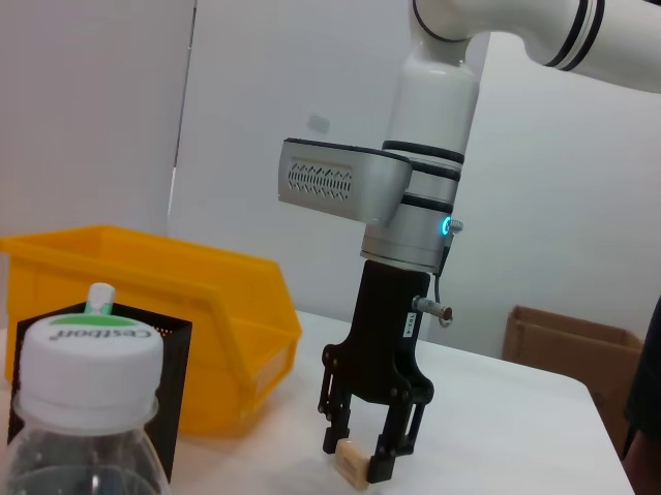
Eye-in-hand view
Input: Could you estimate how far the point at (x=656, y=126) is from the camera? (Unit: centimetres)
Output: approximately 255.6cm
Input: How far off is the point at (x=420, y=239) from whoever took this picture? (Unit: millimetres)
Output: approximately 417mm
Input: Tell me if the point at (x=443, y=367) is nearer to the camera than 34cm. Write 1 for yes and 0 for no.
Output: 0
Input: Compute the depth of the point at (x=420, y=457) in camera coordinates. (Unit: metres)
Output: approximately 0.526m
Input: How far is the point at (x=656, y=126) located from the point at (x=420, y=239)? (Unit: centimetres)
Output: approximately 251.8cm
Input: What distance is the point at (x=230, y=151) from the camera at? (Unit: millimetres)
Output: approximately 938mm
